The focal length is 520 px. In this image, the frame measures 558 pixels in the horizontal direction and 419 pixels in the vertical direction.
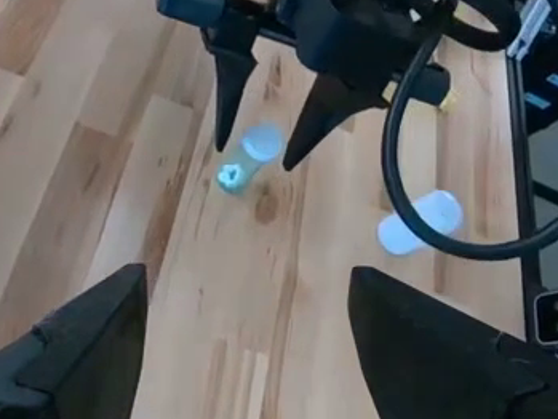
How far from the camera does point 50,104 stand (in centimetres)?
34.9

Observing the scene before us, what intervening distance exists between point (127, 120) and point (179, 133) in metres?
0.041

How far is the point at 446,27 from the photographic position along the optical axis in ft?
0.931

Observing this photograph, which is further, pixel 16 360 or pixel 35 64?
pixel 35 64

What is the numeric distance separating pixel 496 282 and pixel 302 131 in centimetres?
25.3

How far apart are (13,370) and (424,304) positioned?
64mm

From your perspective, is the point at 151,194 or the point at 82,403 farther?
the point at 151,194

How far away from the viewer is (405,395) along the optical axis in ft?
0.284

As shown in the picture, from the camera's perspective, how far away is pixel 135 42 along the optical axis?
0.402m

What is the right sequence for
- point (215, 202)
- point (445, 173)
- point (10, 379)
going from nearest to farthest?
point (10, 379)
point (215, 202)
point (445, 173)

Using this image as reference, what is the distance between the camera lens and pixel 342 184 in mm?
442

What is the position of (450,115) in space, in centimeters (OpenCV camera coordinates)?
(16.8, -9.4, 54.0)

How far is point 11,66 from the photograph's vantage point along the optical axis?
0.346m

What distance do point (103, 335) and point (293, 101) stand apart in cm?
40.0

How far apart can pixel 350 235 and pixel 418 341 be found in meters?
0.346

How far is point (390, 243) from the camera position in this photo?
431 millimetres

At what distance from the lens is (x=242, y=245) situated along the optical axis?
1.241ft

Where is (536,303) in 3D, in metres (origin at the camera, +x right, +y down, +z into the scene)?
(0.216, 0.079, 0.469)

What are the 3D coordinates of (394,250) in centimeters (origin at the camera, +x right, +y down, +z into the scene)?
(9.1, 3.3, 43.4)

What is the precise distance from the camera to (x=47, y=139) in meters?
0.339

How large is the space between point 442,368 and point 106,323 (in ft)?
0.158

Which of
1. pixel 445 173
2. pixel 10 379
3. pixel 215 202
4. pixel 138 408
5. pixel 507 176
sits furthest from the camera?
pixel 507 176
